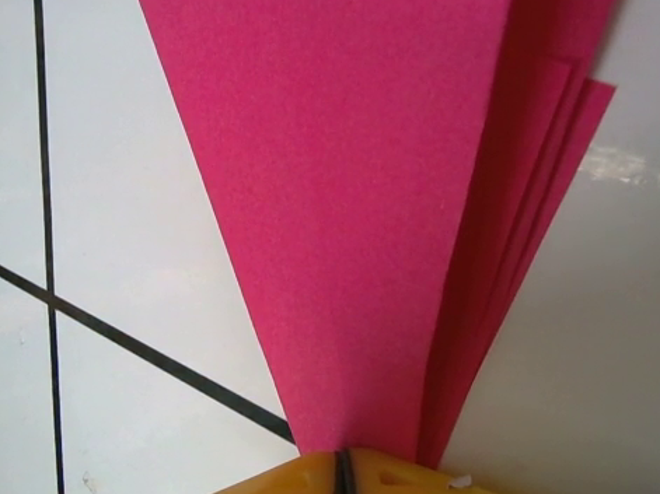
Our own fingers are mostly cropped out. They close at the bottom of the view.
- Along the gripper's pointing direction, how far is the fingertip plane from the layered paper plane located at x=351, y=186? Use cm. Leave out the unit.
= 0.7
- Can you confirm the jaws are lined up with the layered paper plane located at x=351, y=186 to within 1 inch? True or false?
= false
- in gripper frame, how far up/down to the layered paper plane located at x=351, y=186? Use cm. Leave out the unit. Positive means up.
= 4.9
